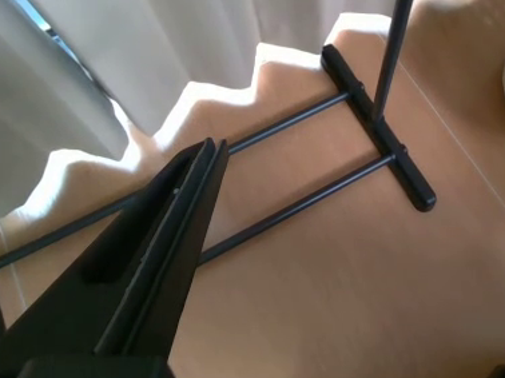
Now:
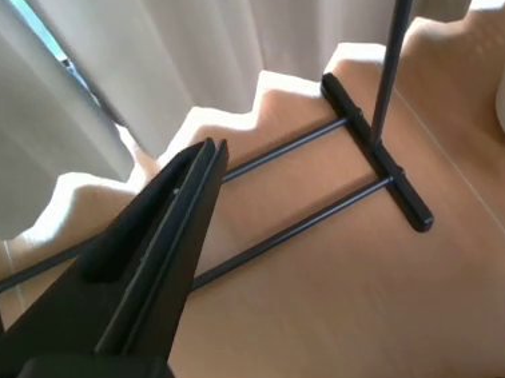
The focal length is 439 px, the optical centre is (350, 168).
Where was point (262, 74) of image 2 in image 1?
[259, 46]
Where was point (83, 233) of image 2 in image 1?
[78, 210]
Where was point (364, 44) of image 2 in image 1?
[367, 15]
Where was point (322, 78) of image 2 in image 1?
[322, 50]
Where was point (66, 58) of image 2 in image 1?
[51, 29]
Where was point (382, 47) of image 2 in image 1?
[387, 18]
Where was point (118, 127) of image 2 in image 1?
[111, 102]
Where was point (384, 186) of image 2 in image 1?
[385, 164]
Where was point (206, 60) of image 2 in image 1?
[200, 32]
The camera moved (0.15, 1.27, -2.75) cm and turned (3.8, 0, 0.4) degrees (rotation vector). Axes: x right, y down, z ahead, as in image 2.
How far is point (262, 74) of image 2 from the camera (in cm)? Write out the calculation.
Same point in image 1: (259, 46)
Lens distortion: small
Without the rotation = (259, 46) rotated by (-3.8, 0, -0.4) degrees = (260, 77)
Shift in y = 77 - 74 = 3 px, too small to triangulate
Depth ≈ 97.5 cm
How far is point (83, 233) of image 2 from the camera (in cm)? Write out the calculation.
Same point in image 1: (78, 210)
Lens distortion: small
Without the rotation = (78, 210) rotated by (-3.8, 0, -0.4) degrees = (76, 242)
Shift in y = 242 - 233 = 9 px, too small to triangulate
Depth ≈ 82.7 cm
